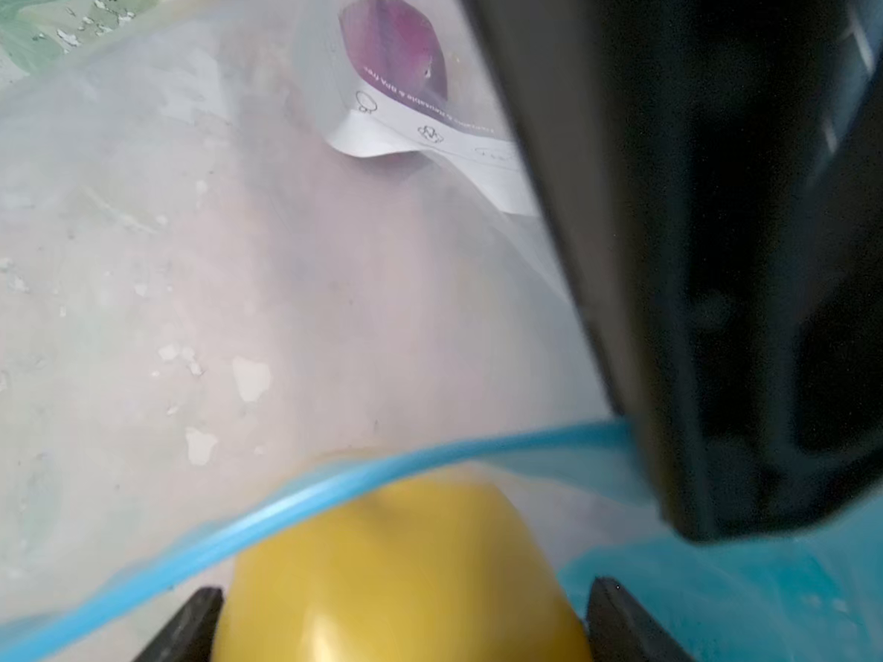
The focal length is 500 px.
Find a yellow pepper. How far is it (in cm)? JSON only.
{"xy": [399, 625], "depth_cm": 6.7}
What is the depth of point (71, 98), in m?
0.244
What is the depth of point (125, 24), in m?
0.263
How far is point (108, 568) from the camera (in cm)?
19.9
